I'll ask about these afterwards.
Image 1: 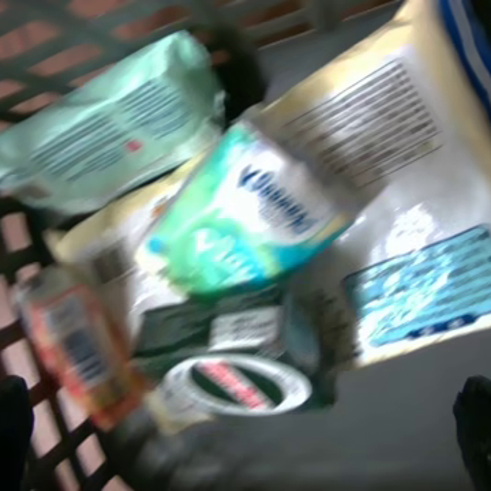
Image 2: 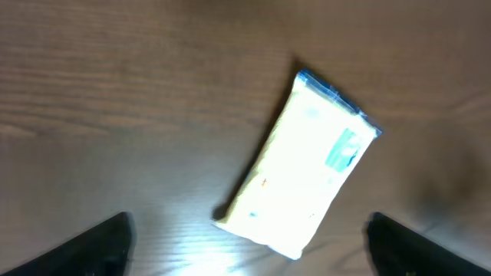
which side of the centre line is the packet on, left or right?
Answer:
right
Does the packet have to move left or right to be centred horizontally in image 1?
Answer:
right
